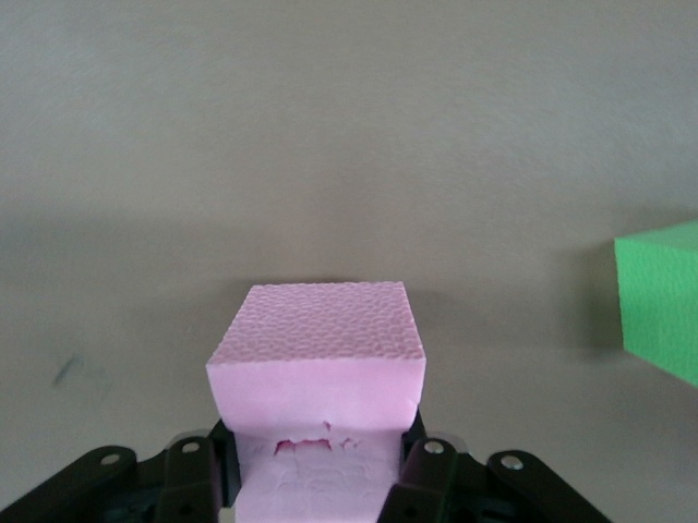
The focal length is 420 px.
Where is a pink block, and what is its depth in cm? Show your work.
Pixel: (316, 367)
Opposite edges: (217, 404), (418, 400)
Apparent span = sqrt((418 - 217)^2 + (404 - 400)^2) = 201 px
Physical span ≈ 5.6 cm
Depth = focal length * physical span / apparent span = 420 * 5.6 / 201 = 11.7 cm
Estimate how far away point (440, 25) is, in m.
0.19
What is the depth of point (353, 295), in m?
0.16
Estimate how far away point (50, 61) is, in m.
0.18
